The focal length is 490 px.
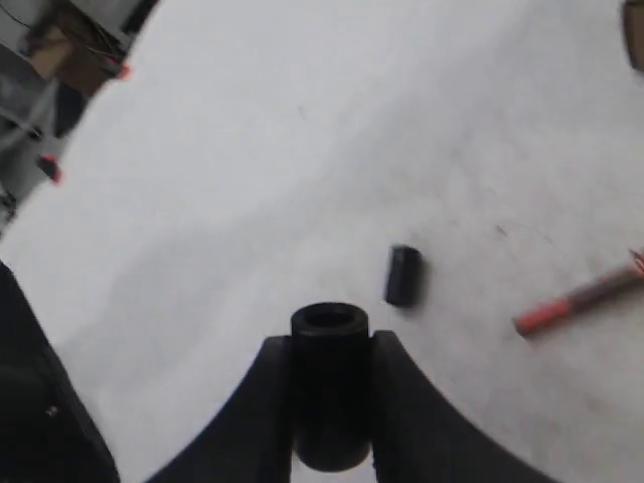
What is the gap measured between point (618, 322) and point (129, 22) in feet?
9.746

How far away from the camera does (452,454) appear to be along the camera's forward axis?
0.072m

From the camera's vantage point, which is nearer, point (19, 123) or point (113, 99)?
point (113, 99)

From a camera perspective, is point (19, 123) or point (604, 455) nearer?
point (604, 455)

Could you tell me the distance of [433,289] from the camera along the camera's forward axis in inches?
11.13

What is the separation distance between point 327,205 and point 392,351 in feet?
0.829

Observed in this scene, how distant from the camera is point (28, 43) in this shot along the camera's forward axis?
8.610 feet

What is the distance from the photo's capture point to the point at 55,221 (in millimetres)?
583

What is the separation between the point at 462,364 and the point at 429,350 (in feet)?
0.067

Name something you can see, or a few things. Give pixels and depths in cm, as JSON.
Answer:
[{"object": "black sleeve", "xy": [329, 377], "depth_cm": 10.7}]

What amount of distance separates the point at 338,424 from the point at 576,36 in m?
0.296

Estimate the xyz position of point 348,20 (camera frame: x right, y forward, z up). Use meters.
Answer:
(0.019, 0.434, 0.174)

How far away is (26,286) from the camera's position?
55.8cm

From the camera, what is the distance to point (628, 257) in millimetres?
236

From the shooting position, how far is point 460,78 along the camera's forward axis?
0.341 metres

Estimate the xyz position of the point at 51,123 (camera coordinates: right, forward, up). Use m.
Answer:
(-1.567, 2.857, 0.557)

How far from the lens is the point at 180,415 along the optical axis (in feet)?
1.155

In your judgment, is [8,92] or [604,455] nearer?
[604,455]
